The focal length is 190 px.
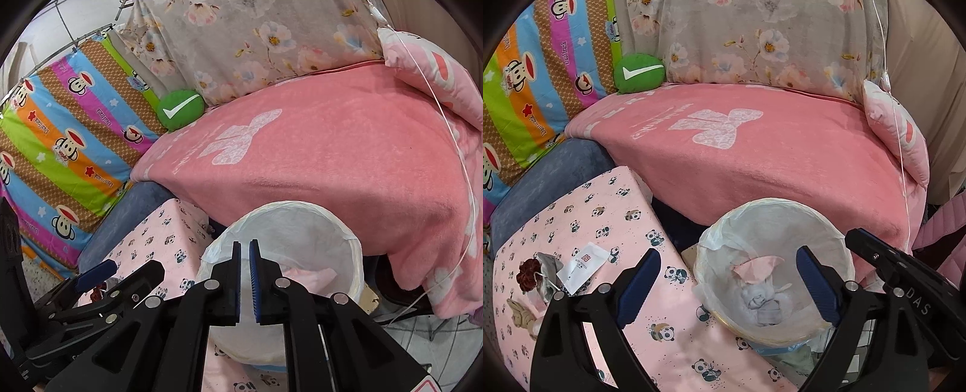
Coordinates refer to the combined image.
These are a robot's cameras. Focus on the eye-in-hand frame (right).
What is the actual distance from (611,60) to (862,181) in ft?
4.59

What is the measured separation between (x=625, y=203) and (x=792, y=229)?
356 mm

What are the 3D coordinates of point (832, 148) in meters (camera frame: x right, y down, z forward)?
(0.266, -0.125, 0.412)

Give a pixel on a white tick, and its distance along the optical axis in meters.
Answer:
[629, 74], 0.849 meters

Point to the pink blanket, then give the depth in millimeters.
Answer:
[785, 157], 388 millimeters

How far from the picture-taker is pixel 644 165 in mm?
512

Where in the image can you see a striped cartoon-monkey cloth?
(537,84)

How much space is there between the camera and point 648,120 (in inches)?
21.72

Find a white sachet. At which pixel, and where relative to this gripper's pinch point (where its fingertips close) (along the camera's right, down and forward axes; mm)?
[581, 267], offset (-245, 82, 90)

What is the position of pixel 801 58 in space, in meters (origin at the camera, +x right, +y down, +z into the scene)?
(0.330, -0.633, 0.622)

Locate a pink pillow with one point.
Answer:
(886, 119)

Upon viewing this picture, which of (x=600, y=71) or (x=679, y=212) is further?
(x=600, y=71)

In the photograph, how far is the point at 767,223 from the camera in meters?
0.36

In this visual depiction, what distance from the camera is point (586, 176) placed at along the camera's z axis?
1.971ft

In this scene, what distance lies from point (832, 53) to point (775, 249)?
84.4 cm

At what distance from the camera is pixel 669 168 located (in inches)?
18.30

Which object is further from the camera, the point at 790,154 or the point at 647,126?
the point at 647,126

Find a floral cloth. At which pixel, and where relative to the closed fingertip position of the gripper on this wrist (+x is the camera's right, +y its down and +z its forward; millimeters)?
(755,39), offset (125, -782, 504)

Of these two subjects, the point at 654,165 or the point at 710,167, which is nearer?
the point at 710,167

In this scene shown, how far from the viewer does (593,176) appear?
0.63 meters

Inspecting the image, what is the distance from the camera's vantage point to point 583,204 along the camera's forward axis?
35.0 cm

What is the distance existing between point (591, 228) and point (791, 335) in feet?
1.30

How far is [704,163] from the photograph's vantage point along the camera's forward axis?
40.5 centimetres
